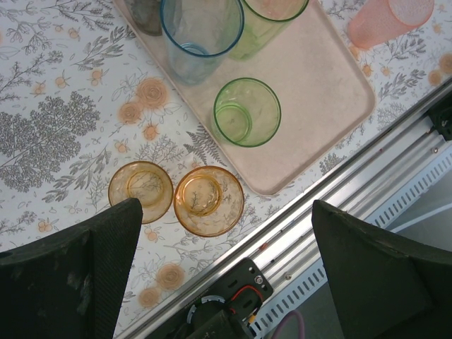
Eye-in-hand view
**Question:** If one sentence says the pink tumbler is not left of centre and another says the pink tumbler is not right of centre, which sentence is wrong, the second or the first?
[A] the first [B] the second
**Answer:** B

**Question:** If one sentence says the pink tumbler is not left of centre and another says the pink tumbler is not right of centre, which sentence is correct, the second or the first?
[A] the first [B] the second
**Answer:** A

